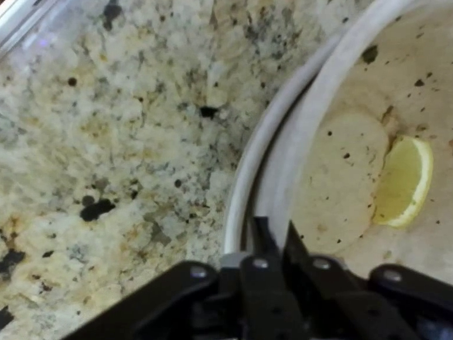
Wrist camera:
The length of the lemon wedge is about 53 millimetres.
